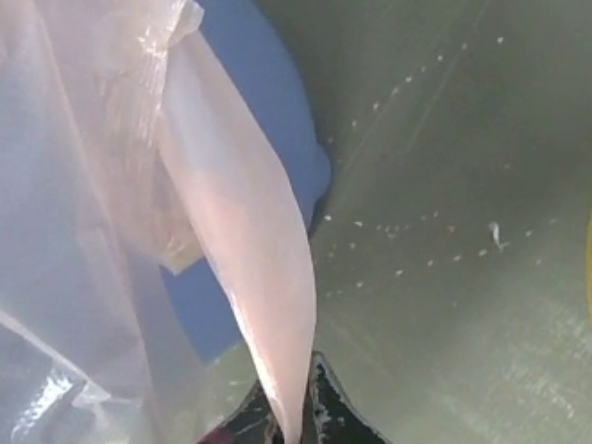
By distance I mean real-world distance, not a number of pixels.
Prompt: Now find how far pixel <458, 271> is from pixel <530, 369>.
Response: It comes to 56 millimetres.

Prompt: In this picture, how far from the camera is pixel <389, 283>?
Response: It's 340 millimetres away.

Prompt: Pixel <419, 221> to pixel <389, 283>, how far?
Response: About 34 millimetres apart.

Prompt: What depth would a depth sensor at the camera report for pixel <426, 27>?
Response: I'd estimate 330 millimetres.

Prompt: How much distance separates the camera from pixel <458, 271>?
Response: Estimated at 328 millimetres.

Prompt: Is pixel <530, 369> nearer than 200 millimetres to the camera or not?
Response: no

